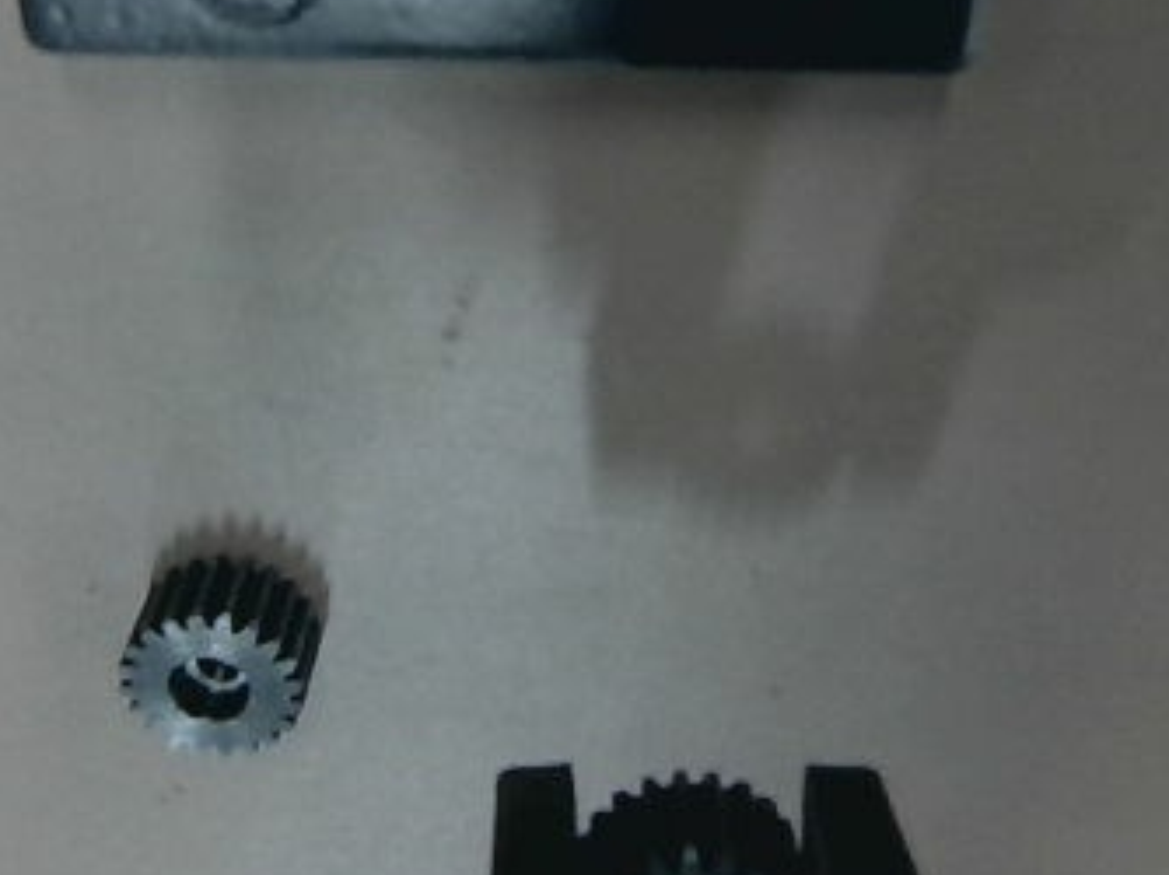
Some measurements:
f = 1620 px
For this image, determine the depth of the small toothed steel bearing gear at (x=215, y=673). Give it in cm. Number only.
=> 19.1
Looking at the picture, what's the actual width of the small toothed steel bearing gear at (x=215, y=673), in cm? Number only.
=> 2.1
